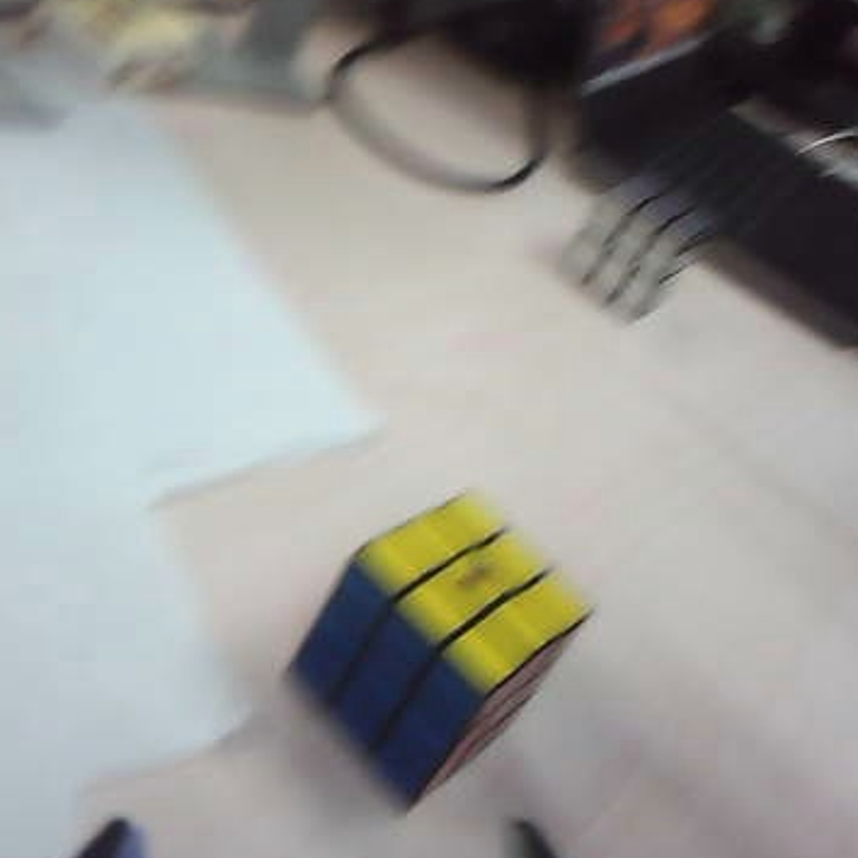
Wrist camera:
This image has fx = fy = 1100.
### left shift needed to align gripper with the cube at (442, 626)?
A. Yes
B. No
B

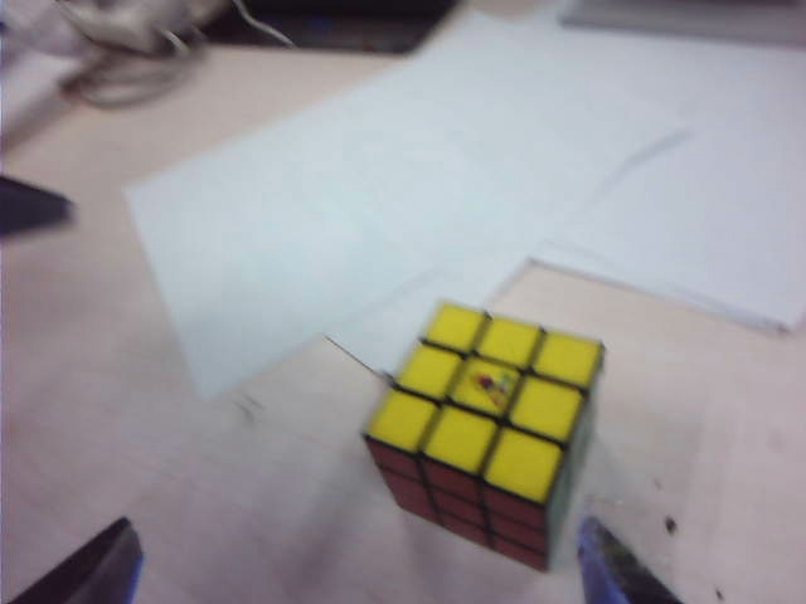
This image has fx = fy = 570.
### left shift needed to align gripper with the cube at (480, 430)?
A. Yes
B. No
B

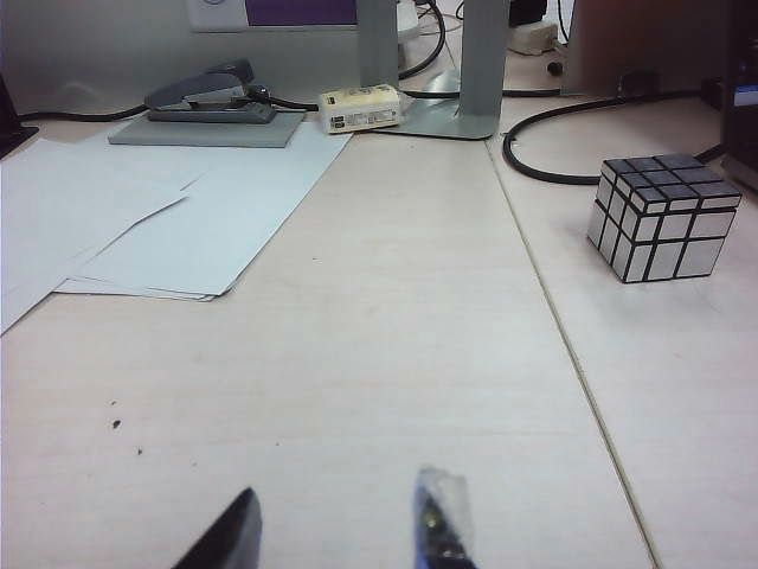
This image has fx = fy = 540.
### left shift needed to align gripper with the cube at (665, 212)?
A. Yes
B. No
B

